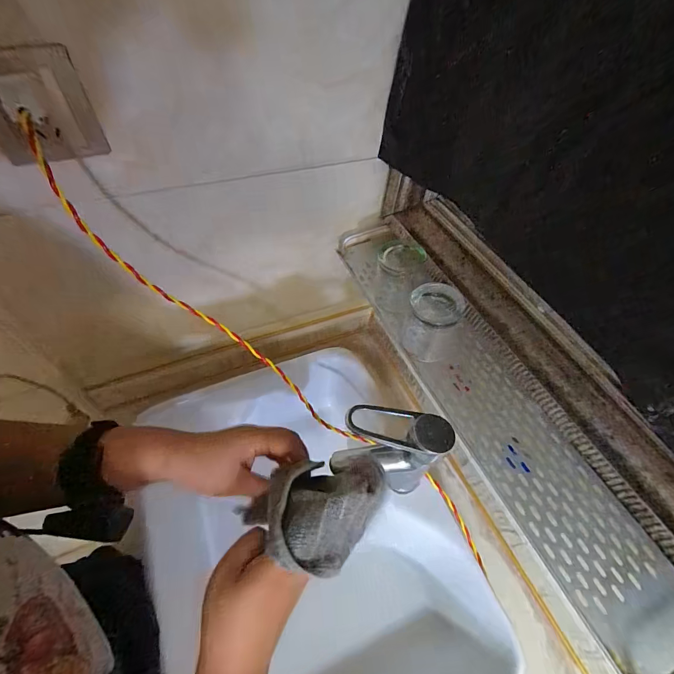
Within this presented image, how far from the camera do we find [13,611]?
19.6cm

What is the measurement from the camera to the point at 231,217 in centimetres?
46.9

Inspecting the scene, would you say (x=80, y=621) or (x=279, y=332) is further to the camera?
(x=279, y=332)

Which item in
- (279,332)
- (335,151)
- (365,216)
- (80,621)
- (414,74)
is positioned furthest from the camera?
(279,332)

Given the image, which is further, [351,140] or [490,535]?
[490,535]

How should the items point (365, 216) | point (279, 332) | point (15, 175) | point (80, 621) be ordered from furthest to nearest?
point (279, 332) → point (365, 216) → point (15, 175) → point (80, 621)

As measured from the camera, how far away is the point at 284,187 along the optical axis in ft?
1.524

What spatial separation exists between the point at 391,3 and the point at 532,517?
0.520 metres

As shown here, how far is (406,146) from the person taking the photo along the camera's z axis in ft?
1.515

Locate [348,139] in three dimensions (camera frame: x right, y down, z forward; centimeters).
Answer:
(1.6, -25.6, 45.5)

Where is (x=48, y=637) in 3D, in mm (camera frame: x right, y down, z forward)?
(-167, 174, 203)

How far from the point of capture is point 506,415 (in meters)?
0.417

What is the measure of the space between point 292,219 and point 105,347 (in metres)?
0.361

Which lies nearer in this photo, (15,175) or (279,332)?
(15,175)

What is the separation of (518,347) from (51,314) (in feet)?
2.013

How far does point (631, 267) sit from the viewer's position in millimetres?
436

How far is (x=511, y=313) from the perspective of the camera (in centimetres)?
40.7

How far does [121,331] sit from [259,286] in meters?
0.230

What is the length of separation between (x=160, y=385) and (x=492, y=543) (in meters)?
0.623

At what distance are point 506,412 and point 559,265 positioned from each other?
9.04 inches

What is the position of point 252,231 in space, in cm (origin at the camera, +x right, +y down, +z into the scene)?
(-12.1, -15.1, 50.0)

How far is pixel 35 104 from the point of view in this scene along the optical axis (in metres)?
0.288

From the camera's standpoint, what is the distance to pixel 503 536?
54.3 cm
